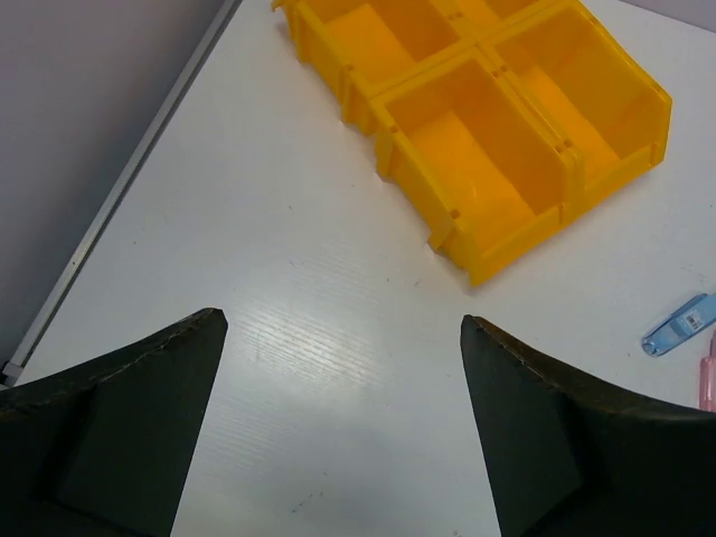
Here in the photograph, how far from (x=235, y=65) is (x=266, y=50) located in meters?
0.037

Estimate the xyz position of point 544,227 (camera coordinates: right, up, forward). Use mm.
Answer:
(165, 40, 389)

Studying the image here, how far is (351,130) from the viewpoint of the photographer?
0.446 meters

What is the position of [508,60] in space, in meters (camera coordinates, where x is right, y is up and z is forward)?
(0.150, 0.211, 0.436)

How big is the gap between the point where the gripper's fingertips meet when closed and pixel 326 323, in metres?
0.247

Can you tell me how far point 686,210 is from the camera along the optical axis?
0.443 meters

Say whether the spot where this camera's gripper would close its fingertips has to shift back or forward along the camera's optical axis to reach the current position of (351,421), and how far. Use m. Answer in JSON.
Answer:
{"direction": "forward", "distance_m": 0.223}

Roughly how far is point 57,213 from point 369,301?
1.000 ft

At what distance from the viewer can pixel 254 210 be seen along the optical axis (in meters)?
0.418

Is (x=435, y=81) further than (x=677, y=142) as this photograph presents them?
No

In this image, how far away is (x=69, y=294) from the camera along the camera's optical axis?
0.389 m

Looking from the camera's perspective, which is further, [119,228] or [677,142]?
[677,142]

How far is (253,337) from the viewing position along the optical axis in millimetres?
387

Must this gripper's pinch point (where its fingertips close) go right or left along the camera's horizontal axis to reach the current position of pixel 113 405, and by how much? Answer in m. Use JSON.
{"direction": "left", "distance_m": 0.041}

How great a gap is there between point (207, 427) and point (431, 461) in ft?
0.621

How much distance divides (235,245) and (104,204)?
5.36 inches

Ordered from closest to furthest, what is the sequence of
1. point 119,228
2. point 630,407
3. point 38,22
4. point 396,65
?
point 630,407, point 38,22, point 119,228, point 396,65

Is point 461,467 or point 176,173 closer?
point 461,467

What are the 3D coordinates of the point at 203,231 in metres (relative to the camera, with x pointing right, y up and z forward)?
(-0.145, 0.039, 0.411)

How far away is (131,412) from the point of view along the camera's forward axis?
0.092 m

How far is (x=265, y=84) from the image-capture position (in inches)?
17.97

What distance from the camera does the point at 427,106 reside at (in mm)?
412

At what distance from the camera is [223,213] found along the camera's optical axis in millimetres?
416

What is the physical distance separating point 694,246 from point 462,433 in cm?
30.1

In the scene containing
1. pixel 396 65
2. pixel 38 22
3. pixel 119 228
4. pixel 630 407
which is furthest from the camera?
pixel 396 65

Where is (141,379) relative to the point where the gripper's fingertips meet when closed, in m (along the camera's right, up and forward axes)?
(-0.041, -0.007, -0.054)
